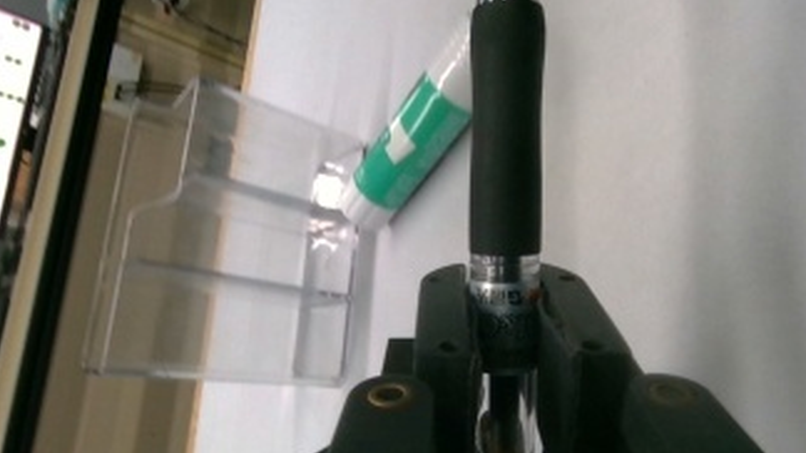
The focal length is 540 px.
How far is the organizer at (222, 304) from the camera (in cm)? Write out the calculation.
Real size: about 12.4 cm
Edge pixels: (212, 378), (242, 96)
Size in pixels = sqrt((242 - 212)^2 + (378 - 96)^2) = 284 px
Depth = focal length * real size / size in pixels = 540 * 12.4 / 284 = 23.6 cm
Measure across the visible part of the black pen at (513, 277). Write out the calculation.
Real size: about 1.1 cm
Edge pixels: (471, 277), (538, 277)
Size in pixels = 538 - 471 = 67 px
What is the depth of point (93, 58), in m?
1.086
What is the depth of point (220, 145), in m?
0.231
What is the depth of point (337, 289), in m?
0.263
